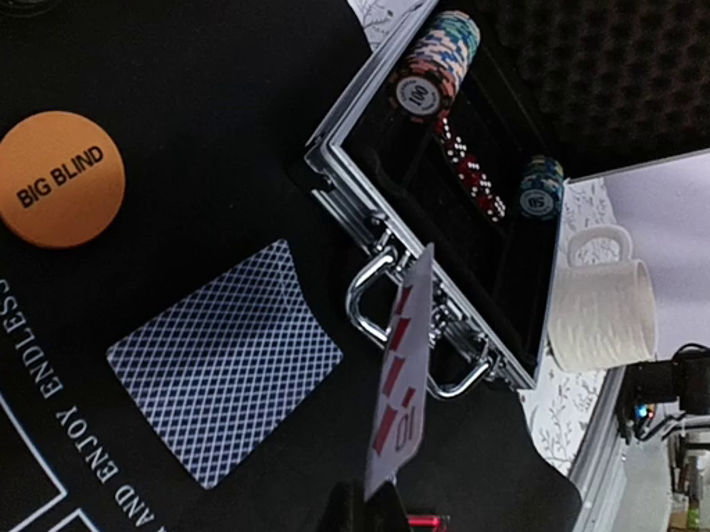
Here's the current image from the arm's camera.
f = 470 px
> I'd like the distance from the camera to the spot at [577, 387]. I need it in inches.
About 16.8 inches.
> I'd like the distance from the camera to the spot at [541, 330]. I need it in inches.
About 12.0 inches.
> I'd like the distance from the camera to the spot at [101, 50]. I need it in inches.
About 6.0 inches.
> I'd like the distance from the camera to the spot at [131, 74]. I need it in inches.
About 6.3 inches.
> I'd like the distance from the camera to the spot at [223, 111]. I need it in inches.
About 7.5 inches.
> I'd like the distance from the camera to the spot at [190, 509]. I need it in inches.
About 5.8 inches.
